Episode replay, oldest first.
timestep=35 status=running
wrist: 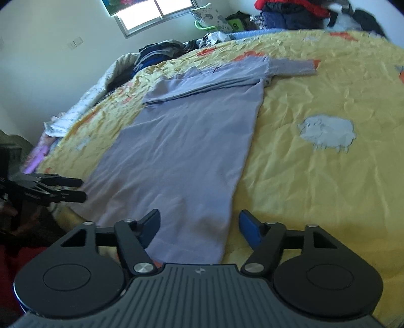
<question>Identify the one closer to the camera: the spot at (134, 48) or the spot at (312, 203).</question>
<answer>spot at (312, 203)</answer>
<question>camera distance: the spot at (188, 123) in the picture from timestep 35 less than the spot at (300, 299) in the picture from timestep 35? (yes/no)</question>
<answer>No</answer>
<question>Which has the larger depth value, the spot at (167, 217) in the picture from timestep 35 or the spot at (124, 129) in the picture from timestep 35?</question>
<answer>spot at (124, 129) in the picture from timestep 35</answer>
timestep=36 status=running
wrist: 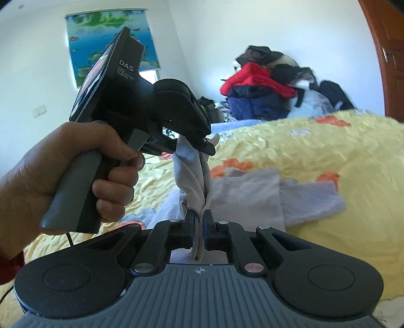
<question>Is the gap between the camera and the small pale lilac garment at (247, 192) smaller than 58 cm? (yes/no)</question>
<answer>Yes</answer>
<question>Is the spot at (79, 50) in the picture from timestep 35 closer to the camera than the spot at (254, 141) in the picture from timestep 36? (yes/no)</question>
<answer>No</answer>
